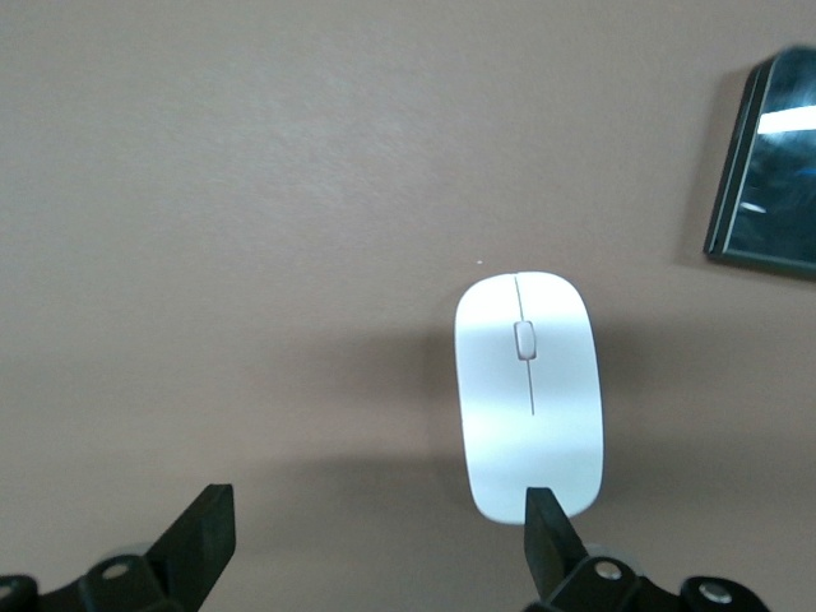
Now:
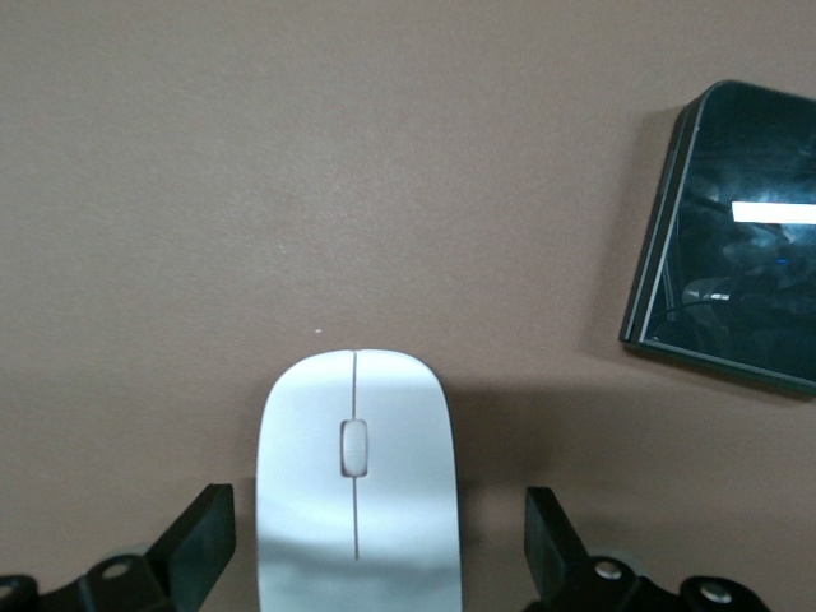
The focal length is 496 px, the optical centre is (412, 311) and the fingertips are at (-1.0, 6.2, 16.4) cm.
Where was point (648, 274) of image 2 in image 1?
[727, 200]
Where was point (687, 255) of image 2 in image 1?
[759, 184]
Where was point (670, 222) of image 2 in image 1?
[746, 160]
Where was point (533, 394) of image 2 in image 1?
[639, 302]
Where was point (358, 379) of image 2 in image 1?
[521, 294]
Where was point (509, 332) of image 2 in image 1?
[620, 252]
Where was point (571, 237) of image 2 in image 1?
[666, 177]
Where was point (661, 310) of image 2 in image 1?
[739, 227]
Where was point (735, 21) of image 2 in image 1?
out of view
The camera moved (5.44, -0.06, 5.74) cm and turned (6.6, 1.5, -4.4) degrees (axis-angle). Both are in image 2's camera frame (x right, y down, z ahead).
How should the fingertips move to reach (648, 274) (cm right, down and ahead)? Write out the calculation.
In image 1: (727, 200)
Lens distortion: too large to triangulate
Depth by eye ≈ 15.1 cm
Right of the camera = (x - centre x) · depth / focal length = (648 - 412) · 15.1 / 496 = 7.2 cm
Down from the camera = (y - centre y) · depth / focal length = (274 - 311) · 15.1 / 496 = -1.1 cm
Offset = (right, down, depth) - fingertips = (7.2, -1.1, 15.1) - (-1.0, 6.2, 16.4) = (8.2, -7.3, -1.3) cm
Would the fingertips close on that exact spot? no
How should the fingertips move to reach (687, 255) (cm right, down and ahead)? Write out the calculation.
In image 1: (759, 184)
Lens distortion: small
Without the rotation = (759, 184) rotated by (-6.6, -1.5, 4.4) degrees = (740, 270)
Parallax in x = 740 - 687 = 53 px
Pixels from centre = 740 - 412 = 328 px
Depth = (focal length · move right - pixels from centre · move ahead) / parallax = (496 · 5.44 - 328 · 5.74) / 53 = (2698.24 - 1882.72) / 53 = 815.52 / 53 = 15.4 cm
Right of the camera = (x - centre x) · depth / focal length = (687 - 412) · 15.4 / 496 = 8.5 cm
Down from the camera = (y - centre y) · depth / focal length = (255 - 311) · 15.4 / 496 = -1.7 cm
Offset = (right, down, depth) - fingertips = (8.5, -1.7, 15.4) - (-1.0, 6.2, 16.4) = (9.5, -7.9, -1.0) cm
Would the fingertips close on that exact spot? no
